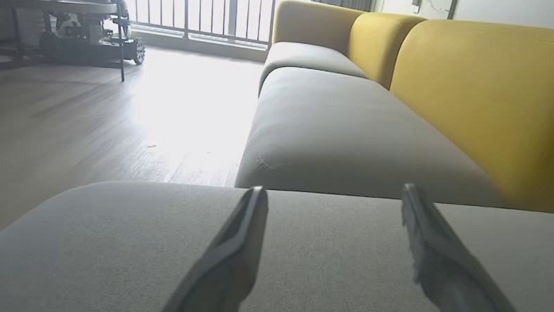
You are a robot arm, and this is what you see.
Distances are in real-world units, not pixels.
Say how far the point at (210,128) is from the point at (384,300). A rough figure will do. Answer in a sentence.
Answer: It's about 5 feet.
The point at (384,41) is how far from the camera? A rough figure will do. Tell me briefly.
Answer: About 5 feet from the camera.
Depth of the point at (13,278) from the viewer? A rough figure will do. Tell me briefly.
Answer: About 1 foot from the camera.
